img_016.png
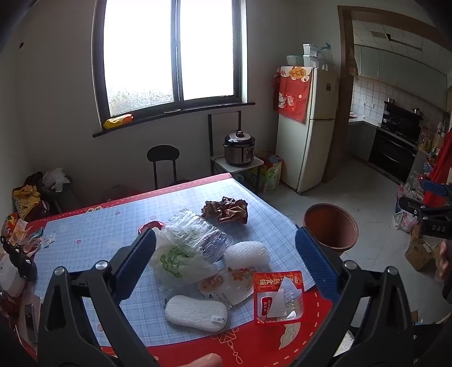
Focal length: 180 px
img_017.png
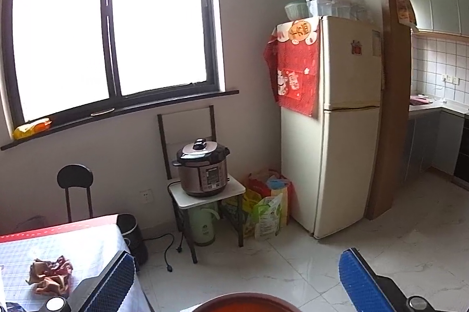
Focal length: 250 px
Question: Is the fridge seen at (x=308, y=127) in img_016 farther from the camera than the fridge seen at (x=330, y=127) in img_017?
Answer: Yes

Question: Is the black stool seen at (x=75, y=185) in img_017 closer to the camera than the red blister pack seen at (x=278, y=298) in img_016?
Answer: No

